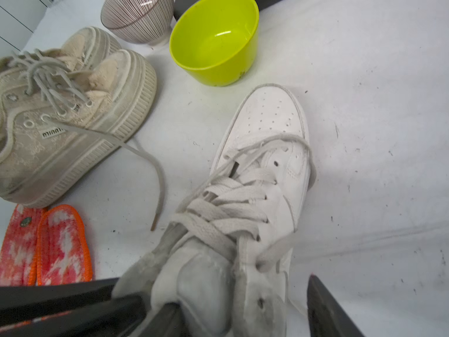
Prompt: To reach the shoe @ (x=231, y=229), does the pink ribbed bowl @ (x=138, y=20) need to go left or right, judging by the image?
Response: Right

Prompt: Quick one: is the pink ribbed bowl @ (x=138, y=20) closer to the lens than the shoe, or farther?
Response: Farther

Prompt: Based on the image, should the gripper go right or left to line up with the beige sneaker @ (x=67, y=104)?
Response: Left

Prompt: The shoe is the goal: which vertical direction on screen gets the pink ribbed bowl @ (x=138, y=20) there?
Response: Down

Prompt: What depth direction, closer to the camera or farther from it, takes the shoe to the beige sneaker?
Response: Farther

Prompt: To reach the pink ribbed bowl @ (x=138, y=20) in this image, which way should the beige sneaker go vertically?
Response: Up

